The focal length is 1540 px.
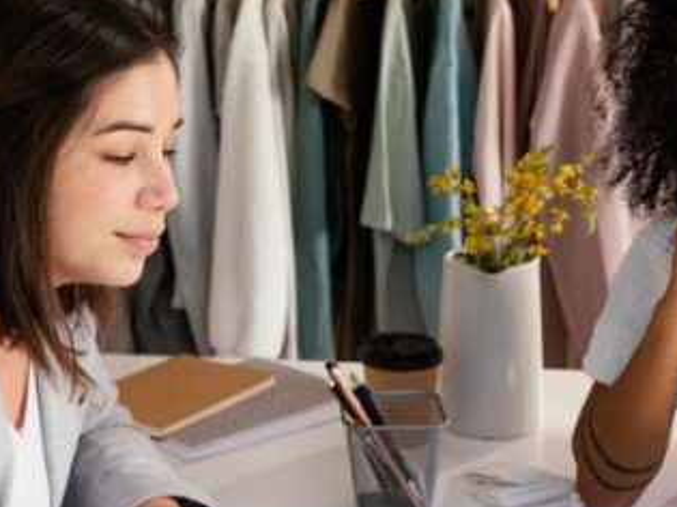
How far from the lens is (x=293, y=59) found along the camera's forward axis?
2.61 metres

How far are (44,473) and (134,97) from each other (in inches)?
14.1

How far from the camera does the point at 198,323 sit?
266 cm

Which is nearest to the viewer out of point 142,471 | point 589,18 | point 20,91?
point 20,91

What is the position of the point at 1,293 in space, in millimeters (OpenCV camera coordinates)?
(-265, 31, 1203)

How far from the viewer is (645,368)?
146 cm

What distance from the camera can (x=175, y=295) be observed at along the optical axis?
8.78ft

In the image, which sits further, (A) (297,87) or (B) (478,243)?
(A) (297,87)

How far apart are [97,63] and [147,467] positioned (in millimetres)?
436

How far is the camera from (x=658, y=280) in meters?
1.52

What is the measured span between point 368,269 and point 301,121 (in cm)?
29

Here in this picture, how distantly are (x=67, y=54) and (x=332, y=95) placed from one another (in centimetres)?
134

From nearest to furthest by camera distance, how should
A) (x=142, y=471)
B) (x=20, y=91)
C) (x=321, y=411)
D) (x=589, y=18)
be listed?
(x=20, y=91) → (x=142, y=471) → (x=321, y=411) → (x=589, y=18)

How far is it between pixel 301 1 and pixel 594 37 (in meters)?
0.50

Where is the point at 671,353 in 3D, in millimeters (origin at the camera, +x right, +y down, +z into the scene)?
(312, 94, 1455)

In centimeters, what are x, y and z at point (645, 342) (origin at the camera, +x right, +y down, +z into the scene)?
(29, 8, 147)

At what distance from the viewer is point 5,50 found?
1170mm

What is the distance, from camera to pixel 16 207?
46.3 inches

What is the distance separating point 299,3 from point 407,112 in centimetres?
28

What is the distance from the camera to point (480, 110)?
2.51m

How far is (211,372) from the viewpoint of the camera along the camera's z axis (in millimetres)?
1782

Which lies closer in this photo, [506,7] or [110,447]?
[110,447]

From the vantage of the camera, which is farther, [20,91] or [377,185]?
[377,185]
